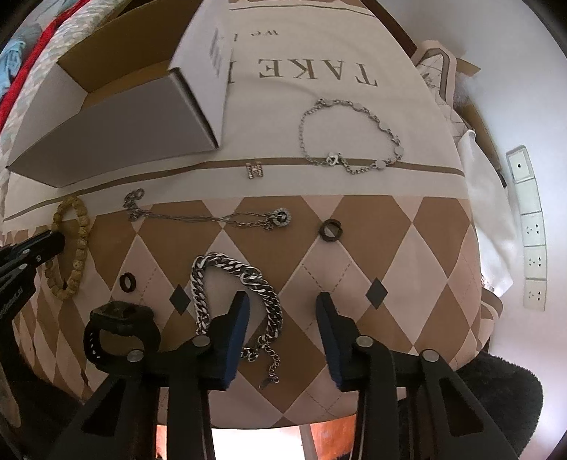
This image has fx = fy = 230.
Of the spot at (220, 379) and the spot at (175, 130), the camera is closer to the spot at (220, 379).
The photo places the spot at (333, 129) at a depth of 14.0 centimeters.
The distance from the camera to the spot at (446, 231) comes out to 13.2 centimeters.
